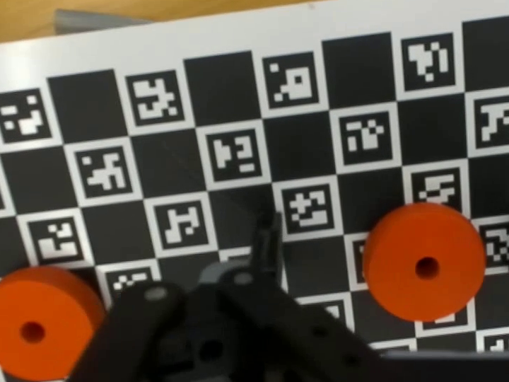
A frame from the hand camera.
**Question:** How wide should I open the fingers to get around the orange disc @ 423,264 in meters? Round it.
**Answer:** 0.04

